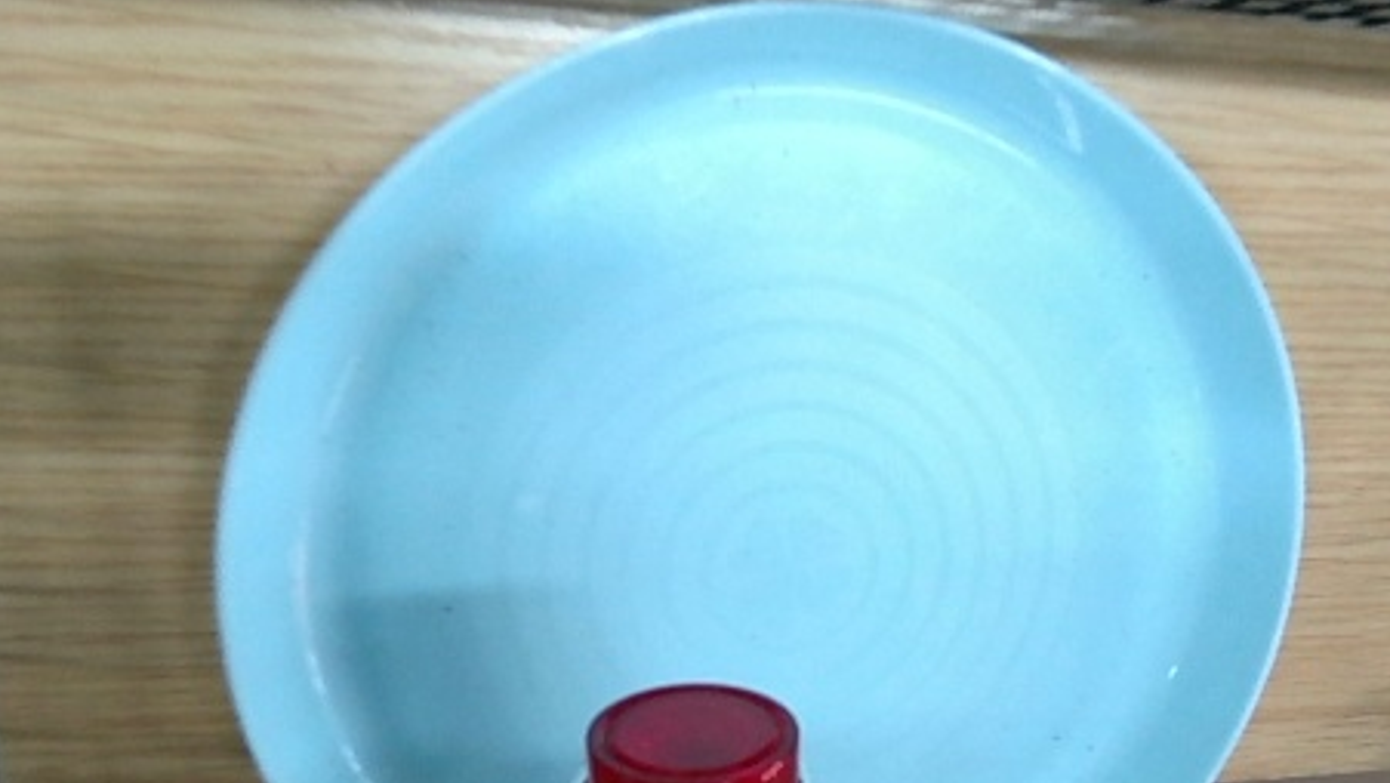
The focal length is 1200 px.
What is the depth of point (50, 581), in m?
0.195
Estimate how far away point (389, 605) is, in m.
0.203
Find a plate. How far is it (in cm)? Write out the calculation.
Pixel: (809, 436)
Endpoints: (222, 482), (1303, 519)
Apparent size = √((1303 - 222)² + (519 - 482)²) = 1082 px
True size ≈ 19.5 cm
Distance = focal length · true size / apparent size = 1200 · 19.5 / 1082 = 21.6 cm
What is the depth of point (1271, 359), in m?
0.224
